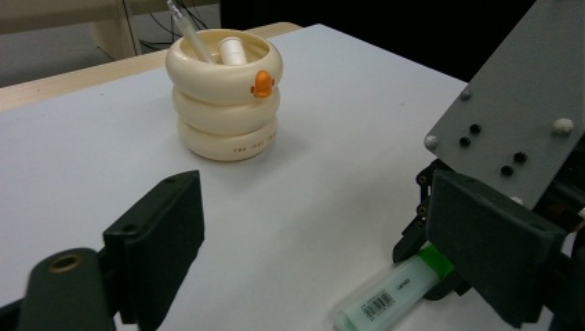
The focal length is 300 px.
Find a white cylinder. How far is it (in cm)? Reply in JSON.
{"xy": [233, 48], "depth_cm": 28.8}
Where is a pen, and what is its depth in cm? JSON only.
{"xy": [186, 32], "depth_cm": 26.3}
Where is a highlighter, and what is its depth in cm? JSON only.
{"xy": [387, 301], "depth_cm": 19.6}
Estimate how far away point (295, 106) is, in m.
0.388
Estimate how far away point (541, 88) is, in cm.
12.1
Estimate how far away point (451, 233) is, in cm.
8.7
